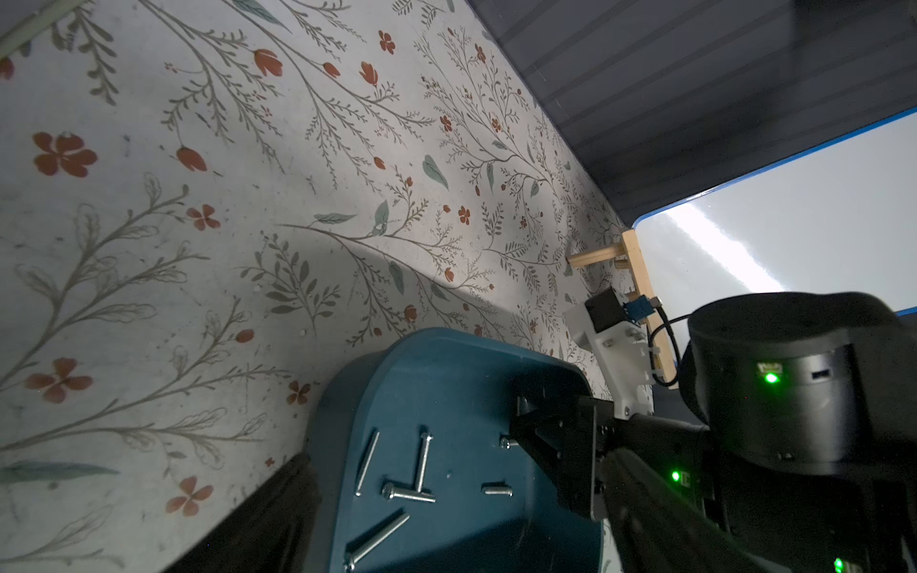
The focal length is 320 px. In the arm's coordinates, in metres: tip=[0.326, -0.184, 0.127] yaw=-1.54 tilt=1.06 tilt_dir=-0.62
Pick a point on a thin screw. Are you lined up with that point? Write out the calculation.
Thin screw: pixel (374, 440)
Going straight down, the gripper lands at: (303, 435)
Error right in the picture ≈ 0.040 m
Error up in the picture ≈ -0.005 m
Picture right, in the arm's axes = (cos(yaw), sin(yaw)) = (cos(-1.54), sin(-1.54)) = (0.031, -1.000)
Picture up, in the arm's axes = (-sin(yaw), cos(yaw)) = (1.000, 0.031)
Move = error right × picture right + error up × picture up = 0.040 × (0.031, -1.000) + (-0.005) × (1.000, 0.031) = (-0.004, -0.040) m
New position = tip + move = (0.326, -0.184) + (-0.004, -0.040) = (0.322, -0.224) m
Distance to move = √((-0.004)² + (-0.040)²) = 0.040 m
Lined up (within 0.02 m)? 0.040 ≥ 0.02, so no
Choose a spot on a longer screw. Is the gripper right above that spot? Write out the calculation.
Longer screw: pixel (393, 492)
Going straight down, the gripper lands at: (303, 435)
Error right in the picture ≈ 0.054 m
Error up in the picture ≈ -0.034 m
Picture right, in the arm's axes = (cos(yaw), sin(yaw)) = (cos(-1.54), sin(-1.54)) = (0.031, -1.000)
Picture up, in the arm's axes = (-sin(yaw), cos(yaw)) = (1.000, 0.031)
Move = error right × picture right + error up × picture up = 0.054 × (0.031, -1.000) + (-0.034) × (1.000, 0.031) = (-0.032, -0.055) m
New position = tip + move = (0.326, -0.184) + (-0.032, -0.055) = (0.294, -0.239) m
Distance to move = √((-0.032)² + (-0.055)²) = 0.064 m
Lined up (within 0.02 m)? 0.064 ≥ 0.02, so no
